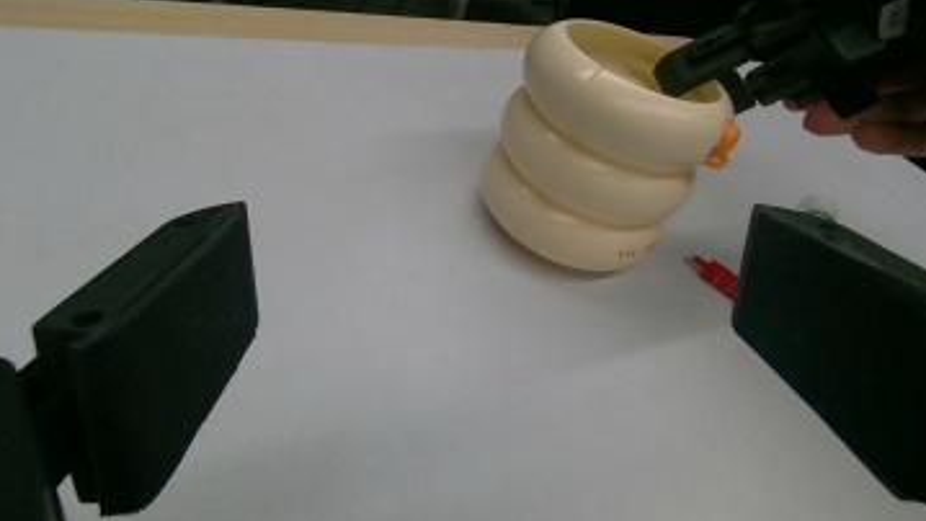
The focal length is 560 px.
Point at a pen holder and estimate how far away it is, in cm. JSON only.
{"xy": [604, 145], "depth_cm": 23.7}
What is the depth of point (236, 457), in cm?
18.4
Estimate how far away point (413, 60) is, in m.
0.426
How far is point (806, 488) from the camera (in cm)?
23.3
